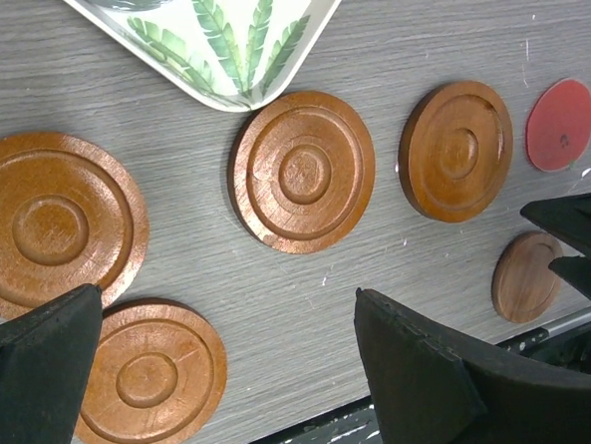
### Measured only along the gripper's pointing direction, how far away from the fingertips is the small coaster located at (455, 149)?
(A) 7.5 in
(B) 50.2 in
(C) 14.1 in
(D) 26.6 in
(A)

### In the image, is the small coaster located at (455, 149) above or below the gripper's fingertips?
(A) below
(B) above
(B)

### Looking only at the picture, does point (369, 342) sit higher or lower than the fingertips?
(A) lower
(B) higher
(A)

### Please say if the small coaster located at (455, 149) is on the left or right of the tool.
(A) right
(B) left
(A)

